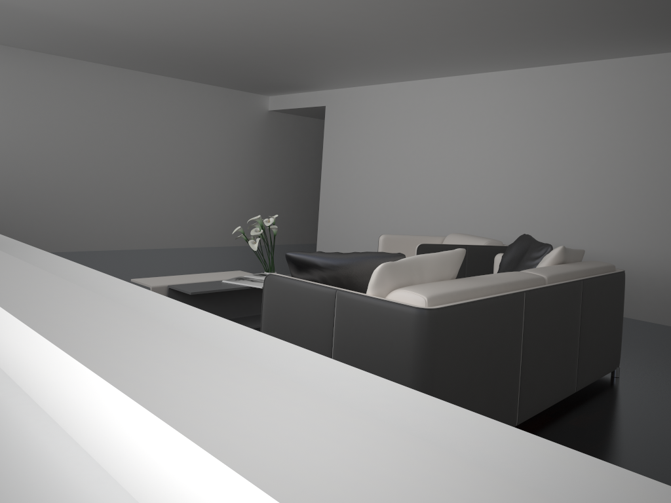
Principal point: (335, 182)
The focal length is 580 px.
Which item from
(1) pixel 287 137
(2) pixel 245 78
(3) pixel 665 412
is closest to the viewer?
(3) pixel 665 412

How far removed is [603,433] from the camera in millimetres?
2693

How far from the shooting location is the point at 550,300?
110 inches

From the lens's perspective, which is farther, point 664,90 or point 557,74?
point 557,74

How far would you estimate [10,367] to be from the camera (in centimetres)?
57

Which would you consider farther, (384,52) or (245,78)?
(245,78)

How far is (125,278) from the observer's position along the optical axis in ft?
19.4

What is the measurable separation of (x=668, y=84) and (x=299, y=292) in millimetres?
4508

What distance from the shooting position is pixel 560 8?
14.1 ft

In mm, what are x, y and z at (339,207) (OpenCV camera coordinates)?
(61, 370, 8328)

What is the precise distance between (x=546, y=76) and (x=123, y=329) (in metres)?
6.27

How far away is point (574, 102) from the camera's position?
594 cm

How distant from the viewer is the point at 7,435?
17.6 inches

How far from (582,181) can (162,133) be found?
222 inches

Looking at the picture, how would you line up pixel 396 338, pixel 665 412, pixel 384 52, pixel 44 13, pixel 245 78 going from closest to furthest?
pixel 396 338 < pixel 665 412 < pixel 44 13 < pixel 384 52 < pixel 245 78

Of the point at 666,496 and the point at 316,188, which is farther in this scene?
the point at 316,188

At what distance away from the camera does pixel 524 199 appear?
247 inches

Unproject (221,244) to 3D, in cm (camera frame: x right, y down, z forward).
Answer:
(-180, 99, 912)

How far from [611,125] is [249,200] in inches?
223

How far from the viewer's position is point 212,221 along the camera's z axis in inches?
354

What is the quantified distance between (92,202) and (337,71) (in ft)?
12.1

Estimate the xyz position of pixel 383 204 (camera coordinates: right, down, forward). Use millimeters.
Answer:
(637, 292, 7741)

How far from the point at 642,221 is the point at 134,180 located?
6.30m
